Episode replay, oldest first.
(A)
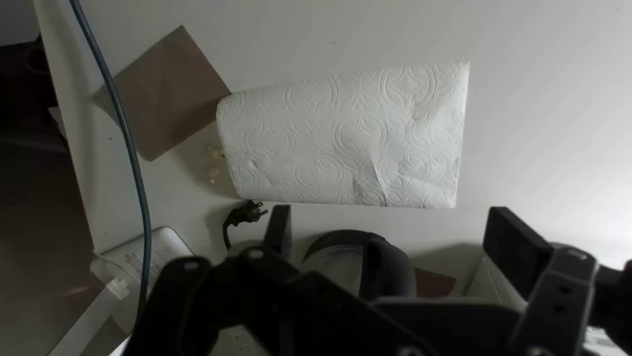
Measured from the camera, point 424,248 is 50.2 cm away.
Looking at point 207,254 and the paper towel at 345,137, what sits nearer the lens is the paper towel at 345,137.
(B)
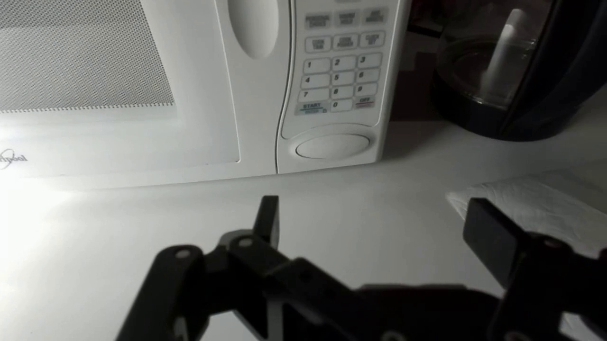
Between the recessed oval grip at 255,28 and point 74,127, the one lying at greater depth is point 74,127.
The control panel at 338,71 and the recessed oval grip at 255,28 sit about 6.6 cm from each other.
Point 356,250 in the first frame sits 46.8 cm from the camera.
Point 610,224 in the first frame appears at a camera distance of 44.1 cm.
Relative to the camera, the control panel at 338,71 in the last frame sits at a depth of 25.0 cm.
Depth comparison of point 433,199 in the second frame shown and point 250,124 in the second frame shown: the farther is point 433,199 in the second frame shown.
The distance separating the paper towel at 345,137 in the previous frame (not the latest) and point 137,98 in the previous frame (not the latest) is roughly 27.2 cm.
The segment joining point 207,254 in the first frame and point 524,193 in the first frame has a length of 45.8 cm.
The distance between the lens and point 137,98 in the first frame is 46.4 cm.
